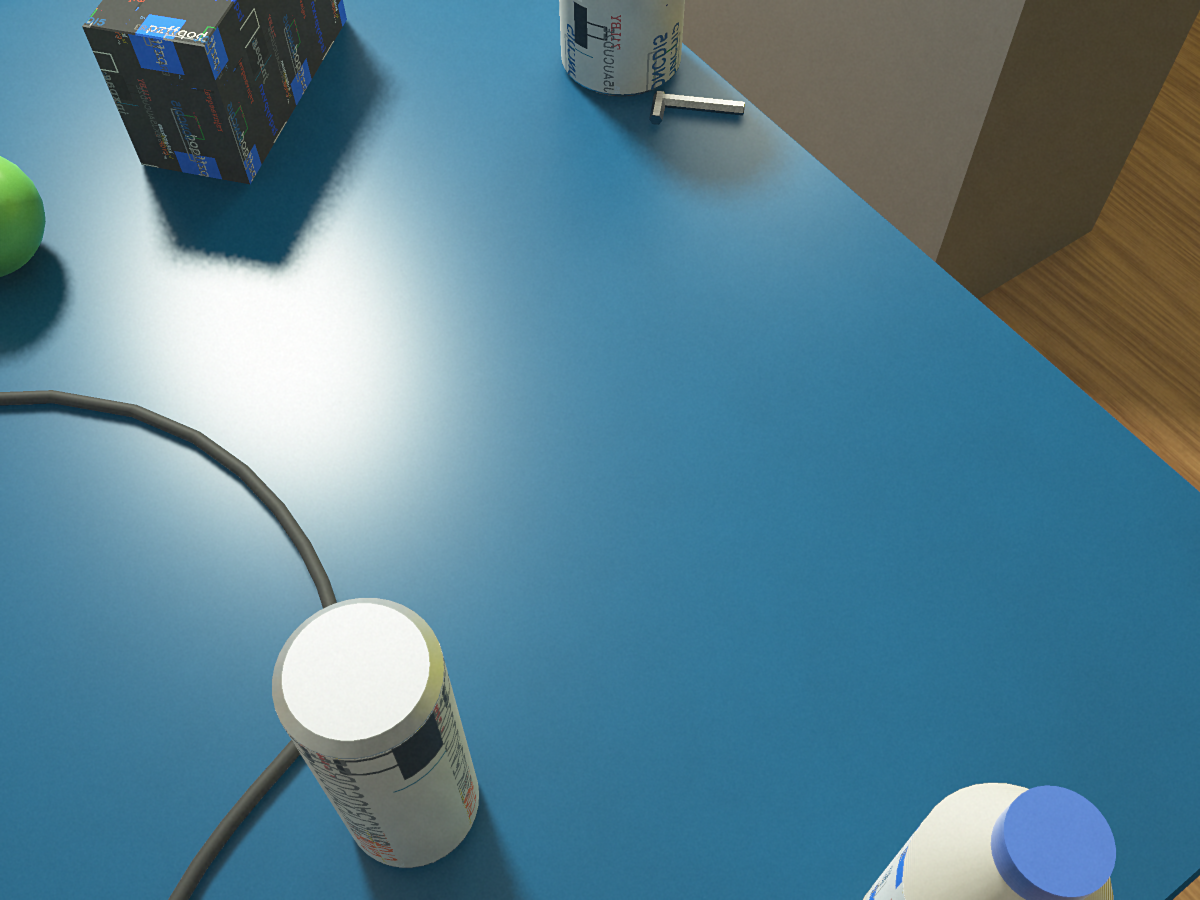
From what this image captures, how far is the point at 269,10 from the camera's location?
64.7cm

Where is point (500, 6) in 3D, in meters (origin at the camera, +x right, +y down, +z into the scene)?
(-0.064, -0.287, 0.757)

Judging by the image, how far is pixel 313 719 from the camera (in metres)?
0.350

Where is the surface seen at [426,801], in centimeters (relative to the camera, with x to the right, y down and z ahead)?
(-5.9, 12.0, 39.9)

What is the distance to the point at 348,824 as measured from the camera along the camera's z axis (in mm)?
422

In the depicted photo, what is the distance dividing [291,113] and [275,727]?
15.09 inches

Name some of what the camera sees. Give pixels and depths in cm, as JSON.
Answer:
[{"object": "box", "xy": [210, 75], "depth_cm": 60.3}, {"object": "hex key", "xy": [691, 104], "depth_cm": 69.7}]

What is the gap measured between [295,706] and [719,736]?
0.199 meters

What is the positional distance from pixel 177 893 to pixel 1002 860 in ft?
0.993

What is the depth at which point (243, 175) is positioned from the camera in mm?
660

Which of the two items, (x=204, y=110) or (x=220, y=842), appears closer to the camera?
(x=220, y=842)

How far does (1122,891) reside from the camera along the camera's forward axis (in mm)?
451

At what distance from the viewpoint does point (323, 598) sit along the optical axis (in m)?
0.514

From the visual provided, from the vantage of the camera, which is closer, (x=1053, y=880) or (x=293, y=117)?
(x=1053, y=880)

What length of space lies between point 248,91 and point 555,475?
28.3 centimetres

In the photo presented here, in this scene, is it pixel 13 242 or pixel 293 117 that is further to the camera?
pixel 293 117

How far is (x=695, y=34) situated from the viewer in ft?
5.714

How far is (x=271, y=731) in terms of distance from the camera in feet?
1.598
